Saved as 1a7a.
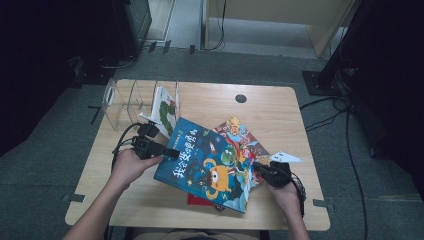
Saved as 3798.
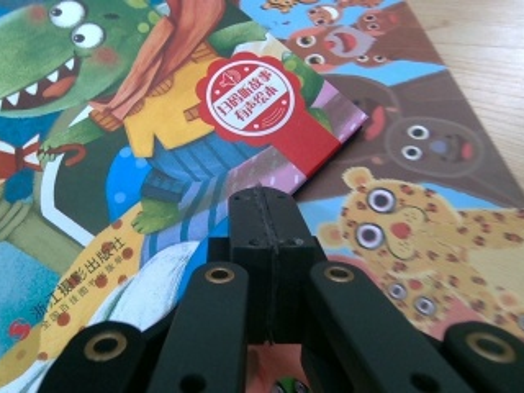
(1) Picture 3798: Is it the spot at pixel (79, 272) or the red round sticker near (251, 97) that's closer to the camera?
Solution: The spot at pixel (79, 272).
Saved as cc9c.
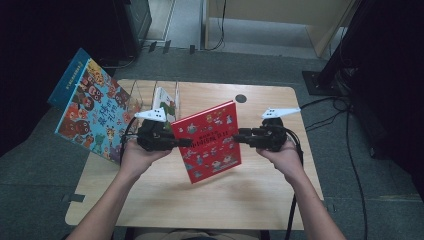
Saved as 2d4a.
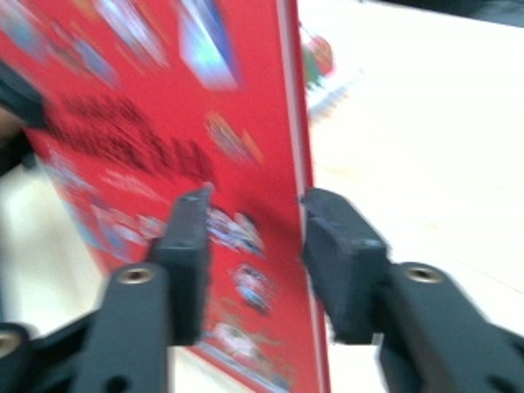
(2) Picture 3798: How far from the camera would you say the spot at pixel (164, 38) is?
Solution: 13.6 cm.
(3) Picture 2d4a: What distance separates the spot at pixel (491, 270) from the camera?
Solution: 25.4 cm.
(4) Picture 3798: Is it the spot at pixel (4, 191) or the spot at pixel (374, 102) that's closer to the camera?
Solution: The spot at pixel (4, 191).
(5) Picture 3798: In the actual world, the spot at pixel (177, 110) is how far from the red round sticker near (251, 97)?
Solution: 2.5 cm.
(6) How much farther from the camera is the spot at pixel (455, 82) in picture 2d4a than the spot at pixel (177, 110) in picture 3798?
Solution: 25.7 cm.
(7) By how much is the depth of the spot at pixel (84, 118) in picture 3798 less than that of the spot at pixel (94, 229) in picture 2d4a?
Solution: 12.2 cm.
